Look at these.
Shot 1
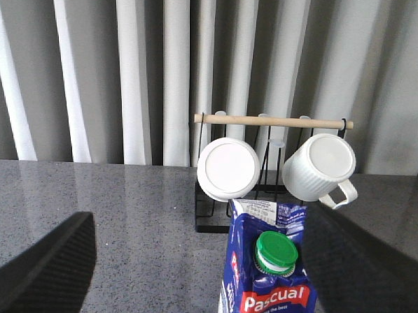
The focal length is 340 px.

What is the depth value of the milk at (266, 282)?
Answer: 0.248 m
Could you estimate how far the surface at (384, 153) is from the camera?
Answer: 0.727 m
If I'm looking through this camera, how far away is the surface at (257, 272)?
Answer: 0.252 m
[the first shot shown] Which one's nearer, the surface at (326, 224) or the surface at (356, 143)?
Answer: the surface at (326, 224)
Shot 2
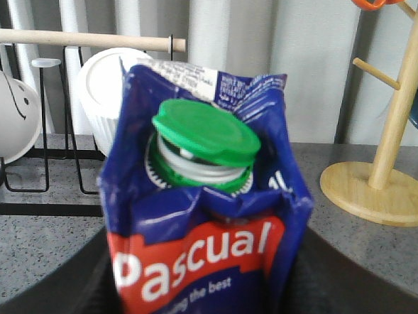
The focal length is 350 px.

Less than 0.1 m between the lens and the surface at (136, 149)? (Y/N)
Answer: Y
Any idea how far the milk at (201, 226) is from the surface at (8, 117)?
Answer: 0.288 m
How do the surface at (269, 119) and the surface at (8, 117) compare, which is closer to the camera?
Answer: the surface at (269, 119)
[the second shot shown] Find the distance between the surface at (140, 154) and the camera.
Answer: 0.082 m
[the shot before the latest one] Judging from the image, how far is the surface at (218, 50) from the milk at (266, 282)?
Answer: 0.474 m
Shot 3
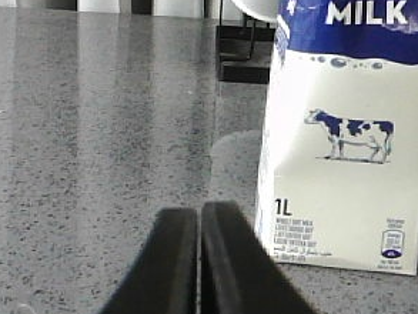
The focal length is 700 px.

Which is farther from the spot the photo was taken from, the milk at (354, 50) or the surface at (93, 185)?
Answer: the surface at (93, 185)
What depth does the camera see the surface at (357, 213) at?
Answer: 0.331 m
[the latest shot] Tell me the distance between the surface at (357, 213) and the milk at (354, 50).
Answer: 0.080 m
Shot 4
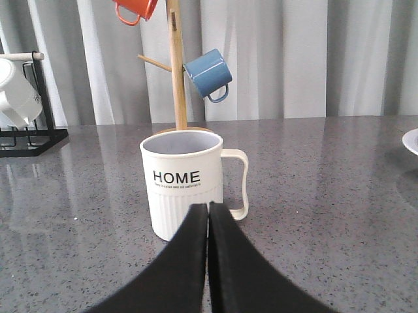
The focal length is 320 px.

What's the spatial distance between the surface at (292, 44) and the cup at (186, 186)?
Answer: 0.515 m
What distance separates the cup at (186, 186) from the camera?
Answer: 0.299 m
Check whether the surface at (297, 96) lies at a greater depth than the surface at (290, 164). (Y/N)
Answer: Y
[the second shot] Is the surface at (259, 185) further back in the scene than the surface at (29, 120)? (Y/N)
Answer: N
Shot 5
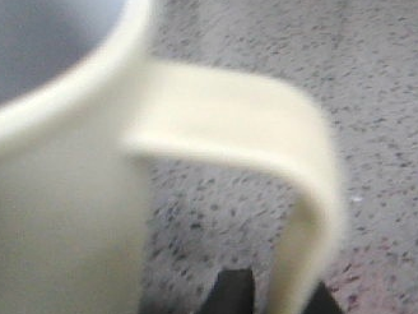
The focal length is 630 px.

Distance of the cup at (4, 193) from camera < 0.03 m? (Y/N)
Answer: N
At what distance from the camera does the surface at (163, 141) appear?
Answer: 0.076 m
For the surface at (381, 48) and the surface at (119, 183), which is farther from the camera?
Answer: the surface at (381, 48)
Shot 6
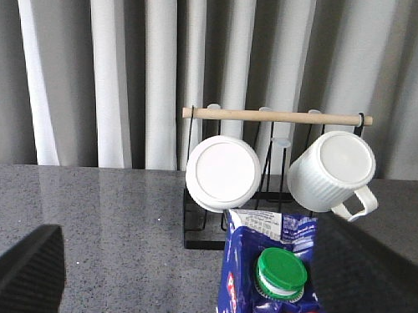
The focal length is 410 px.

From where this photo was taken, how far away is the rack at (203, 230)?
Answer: 0.574 m
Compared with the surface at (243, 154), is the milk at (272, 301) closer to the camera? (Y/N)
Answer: Y
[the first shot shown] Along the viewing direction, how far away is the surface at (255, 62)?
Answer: 0.661 m
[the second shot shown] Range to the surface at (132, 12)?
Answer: 0.448 m
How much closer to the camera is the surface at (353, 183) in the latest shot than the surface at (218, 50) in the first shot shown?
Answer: 0.151 m
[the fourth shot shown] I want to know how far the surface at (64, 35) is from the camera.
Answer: 0.744 m
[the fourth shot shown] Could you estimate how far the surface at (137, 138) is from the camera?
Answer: 0.661 m
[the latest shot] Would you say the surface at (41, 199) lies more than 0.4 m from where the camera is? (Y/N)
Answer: Y
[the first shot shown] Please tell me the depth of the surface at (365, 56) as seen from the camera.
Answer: 0.603 m
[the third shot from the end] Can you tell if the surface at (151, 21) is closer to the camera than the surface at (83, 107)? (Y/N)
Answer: Y
